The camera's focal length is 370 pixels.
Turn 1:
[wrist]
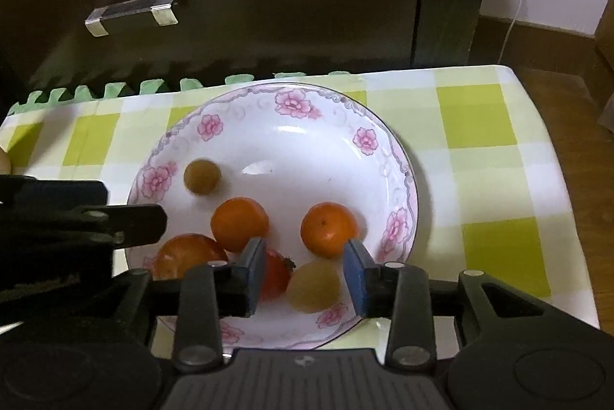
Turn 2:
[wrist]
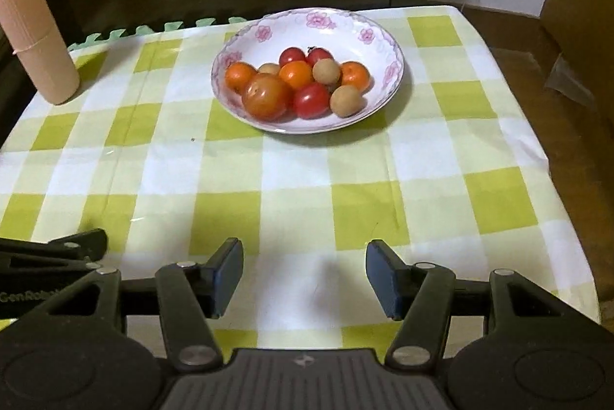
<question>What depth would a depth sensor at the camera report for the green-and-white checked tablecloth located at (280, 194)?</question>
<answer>29.1 cm</answer>
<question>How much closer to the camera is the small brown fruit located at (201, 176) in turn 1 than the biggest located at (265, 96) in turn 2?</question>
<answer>5.2 cm</answer>
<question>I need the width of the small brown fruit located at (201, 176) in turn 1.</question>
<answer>2.7 cm</answer>
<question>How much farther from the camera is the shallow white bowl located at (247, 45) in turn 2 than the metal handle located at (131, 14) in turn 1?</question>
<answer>12.5 cm</answer>
